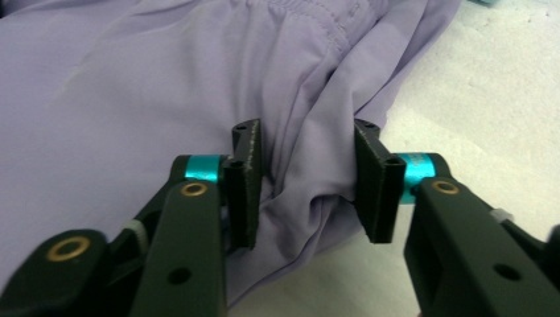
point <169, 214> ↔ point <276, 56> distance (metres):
0.075
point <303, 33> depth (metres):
0.118
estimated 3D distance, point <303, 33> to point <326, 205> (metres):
0.072
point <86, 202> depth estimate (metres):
0.096
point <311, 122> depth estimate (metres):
0.094
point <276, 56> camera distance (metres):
0.111
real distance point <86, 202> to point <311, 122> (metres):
0.080
